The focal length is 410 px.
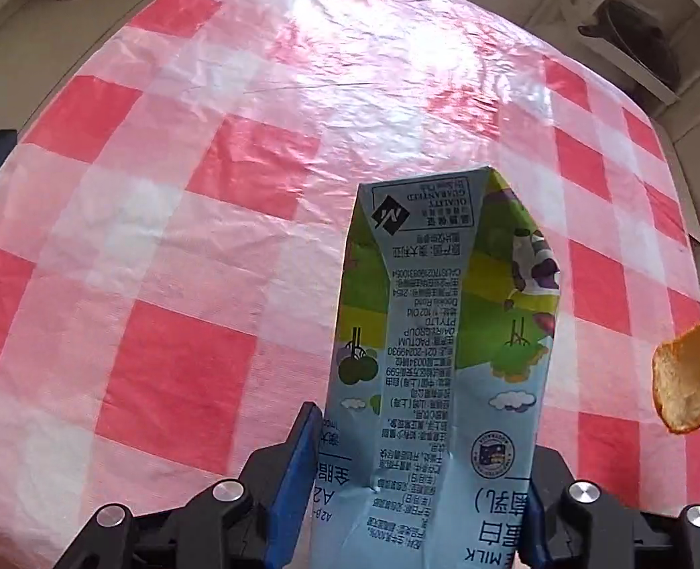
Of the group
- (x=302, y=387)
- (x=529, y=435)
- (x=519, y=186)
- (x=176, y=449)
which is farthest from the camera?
(x=519, y=186)

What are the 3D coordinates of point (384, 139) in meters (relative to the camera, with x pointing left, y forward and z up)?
(-0.018, 0.228, 0.083)

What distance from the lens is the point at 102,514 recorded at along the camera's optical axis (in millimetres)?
65

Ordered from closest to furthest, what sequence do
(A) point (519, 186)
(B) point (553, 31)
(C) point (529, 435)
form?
(C) point (529, 435)
(A) point (519, 186)
(B) point (553, 31)

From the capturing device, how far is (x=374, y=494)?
0.298 ft

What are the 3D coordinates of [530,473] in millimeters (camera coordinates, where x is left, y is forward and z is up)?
(-38, 75, -40)

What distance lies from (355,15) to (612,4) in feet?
3.057

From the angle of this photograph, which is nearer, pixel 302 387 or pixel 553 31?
pixel 302 387

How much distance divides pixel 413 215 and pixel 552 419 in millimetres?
145

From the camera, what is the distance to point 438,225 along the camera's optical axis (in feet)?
0.318

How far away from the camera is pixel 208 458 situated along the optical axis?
0.138m

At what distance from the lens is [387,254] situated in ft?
0.341

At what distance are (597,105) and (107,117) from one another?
1.370 feet

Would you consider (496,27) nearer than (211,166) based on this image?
No

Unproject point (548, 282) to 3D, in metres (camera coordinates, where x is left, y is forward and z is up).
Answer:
(-0.043, 0.082, 0.001)

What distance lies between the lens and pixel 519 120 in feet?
0.914

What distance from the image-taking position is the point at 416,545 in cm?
7.9

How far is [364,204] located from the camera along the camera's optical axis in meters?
0.109

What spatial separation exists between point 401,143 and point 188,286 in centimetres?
14.3

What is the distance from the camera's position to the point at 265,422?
15.0 centimetres

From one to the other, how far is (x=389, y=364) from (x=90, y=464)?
4.78 inches

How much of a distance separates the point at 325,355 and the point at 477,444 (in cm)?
9.4

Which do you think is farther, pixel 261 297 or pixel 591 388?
pixel 591 388
